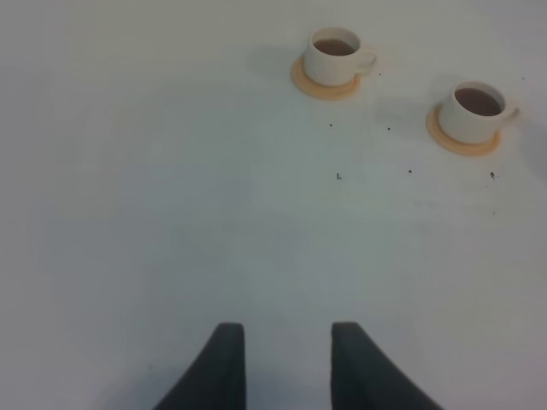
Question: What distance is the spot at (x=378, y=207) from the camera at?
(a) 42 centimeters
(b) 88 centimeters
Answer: (a)

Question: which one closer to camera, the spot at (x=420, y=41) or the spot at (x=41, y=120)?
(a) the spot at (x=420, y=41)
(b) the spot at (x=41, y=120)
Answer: (b)

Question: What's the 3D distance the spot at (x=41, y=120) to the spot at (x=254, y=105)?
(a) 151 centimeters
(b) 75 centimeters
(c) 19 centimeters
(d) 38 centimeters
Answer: (c)

